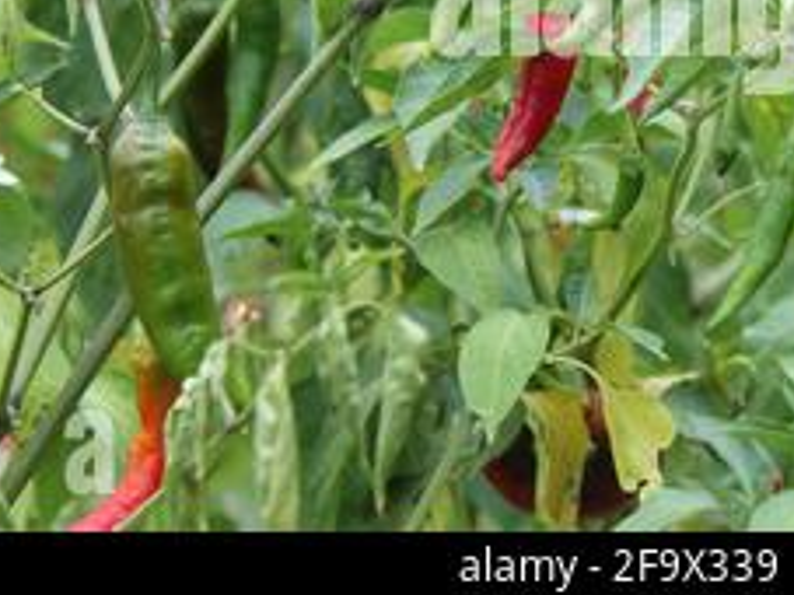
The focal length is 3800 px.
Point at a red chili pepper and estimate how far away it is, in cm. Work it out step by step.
Pixel: (138, 456)
Edge pixels: (110, 530), (166, 376)
Size in the image = √((166 - 110)² + (530 - 376)²) = 164 px
Actual size ≈ 3.7 cm
Depth = focal length × actual size / size in the image = 3800 × 3.7 / 164 = 85.7 cm
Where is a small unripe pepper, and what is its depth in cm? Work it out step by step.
Pixel: (162, 243)
Edge pixels: (141, 113), (187, 376)
Size in the image = √((187 - 141)² + (376 - 113)²) = 267 px
Actual size ≈ 5.8 cm
Depth = focal length × actual size / size in the image = 3800 × 5.8 / 267 = 82.5 cm
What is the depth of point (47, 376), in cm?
87.4
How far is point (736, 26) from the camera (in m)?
0.851
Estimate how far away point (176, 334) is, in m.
0.842
